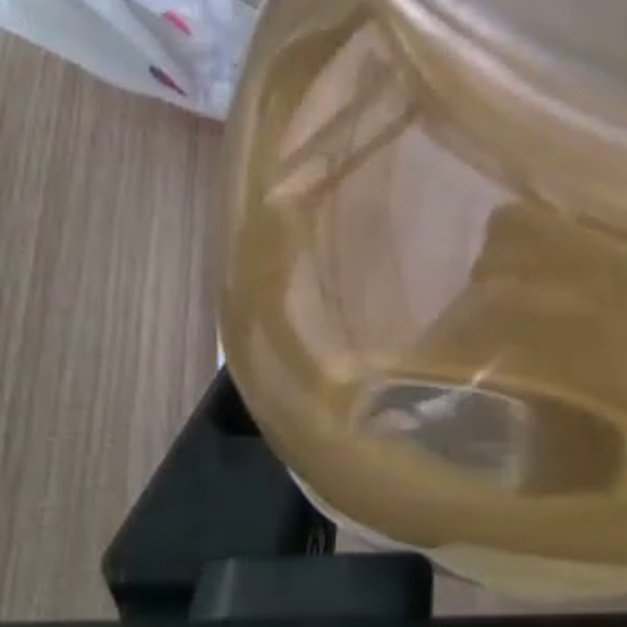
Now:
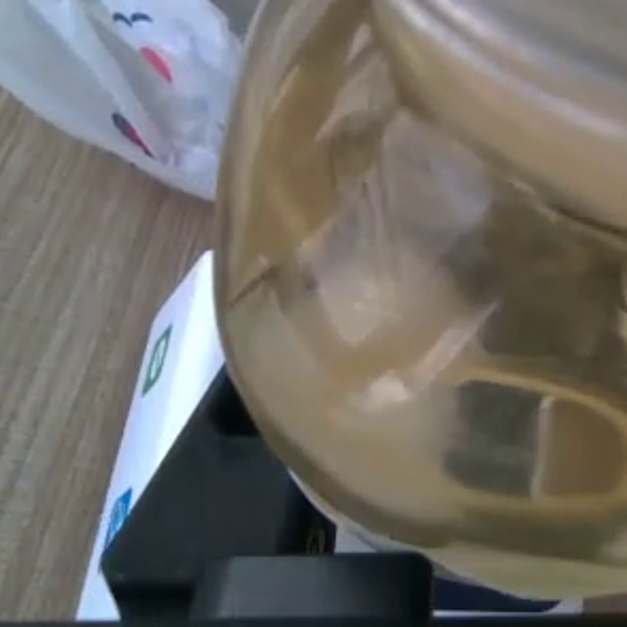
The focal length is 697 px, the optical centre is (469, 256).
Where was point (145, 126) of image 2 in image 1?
[175, 72]
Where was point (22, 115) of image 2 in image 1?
[79, 78]
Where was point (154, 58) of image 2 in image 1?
[174, 20]
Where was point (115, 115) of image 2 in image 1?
[152, 68]
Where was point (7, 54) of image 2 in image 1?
[63, 34]
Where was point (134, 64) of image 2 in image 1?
[160, 27]
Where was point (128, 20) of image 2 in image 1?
out of view
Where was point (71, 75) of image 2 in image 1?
[111, 43]
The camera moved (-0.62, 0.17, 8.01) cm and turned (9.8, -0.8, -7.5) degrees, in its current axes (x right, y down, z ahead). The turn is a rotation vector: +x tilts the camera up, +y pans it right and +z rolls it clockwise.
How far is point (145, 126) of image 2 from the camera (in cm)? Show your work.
Match in image 1: (175, 72)
Lens distortion: small
Without the rotation = (175, 72) rotated by (-9.8, 0.8, 7.5) degrees = (214, 161)
Parallax in x = 214 − 145 = 69 px
Pixels from centre = 214 − 469 = -255 px
Depth = (focal length × move right − pixels from centre × move ahead) / parallax = (697 × (-0.62) − (-255) × 8.01) / 69 = (-432.14 − (-2042.55)) / 69 = 1610.41 / 69 = 23.3 cm
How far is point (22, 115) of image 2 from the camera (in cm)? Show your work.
Match in image 1: (79, 78)
Lens distortion: small
Without the rotation = (79, 78) rotated by (-9.8, 0.8, 7.5) degrees = (122, 155)
Parallax in x = 122 − 22 = 100 px
Pixels from centre = 122 − 469 = -347 px
Depth = (focal length × move right − pixels from centre × move ahead) / parallax = (697 × (-0.62) − (-347) × 8.01) / 100 = (-432.14 − (-2779.47)) / 100 = 2347.33 / 100 = 23.5 cm
